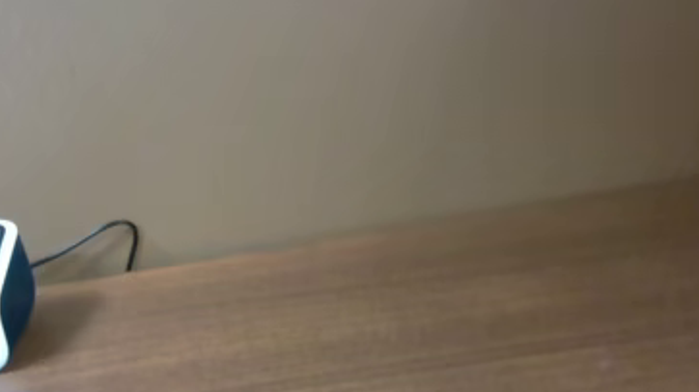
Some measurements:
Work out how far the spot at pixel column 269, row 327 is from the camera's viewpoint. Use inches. 19.3 in
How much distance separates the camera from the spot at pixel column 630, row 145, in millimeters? 674 mm
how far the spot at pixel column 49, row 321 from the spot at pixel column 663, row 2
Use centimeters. 64.9 cm
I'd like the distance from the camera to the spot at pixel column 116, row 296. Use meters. 0.571 m
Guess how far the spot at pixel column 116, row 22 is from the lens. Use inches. 21.9 in
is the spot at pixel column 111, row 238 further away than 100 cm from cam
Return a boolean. false
